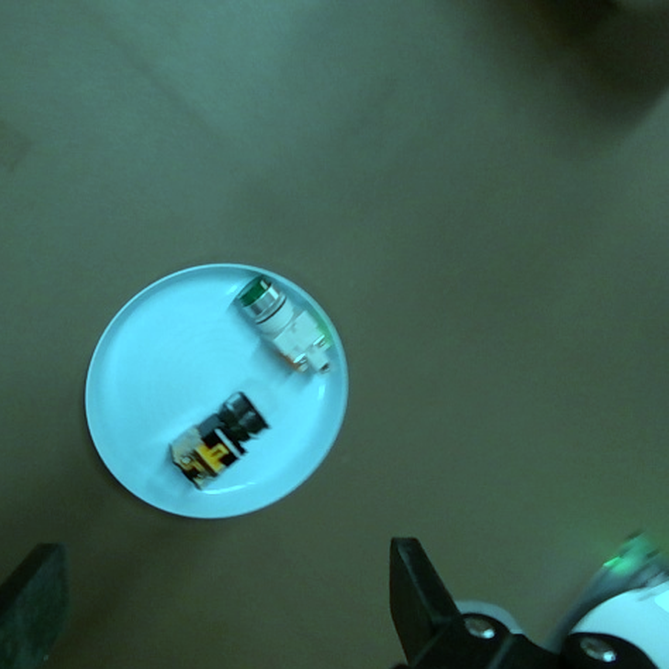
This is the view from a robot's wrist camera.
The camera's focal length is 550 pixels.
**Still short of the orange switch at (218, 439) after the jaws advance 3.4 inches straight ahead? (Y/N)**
Y.

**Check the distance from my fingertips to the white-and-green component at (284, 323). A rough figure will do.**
About 9 inches.

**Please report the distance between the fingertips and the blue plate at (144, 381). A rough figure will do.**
About 9 inches.

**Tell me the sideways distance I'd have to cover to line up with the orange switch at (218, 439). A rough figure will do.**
Left 1 inch.

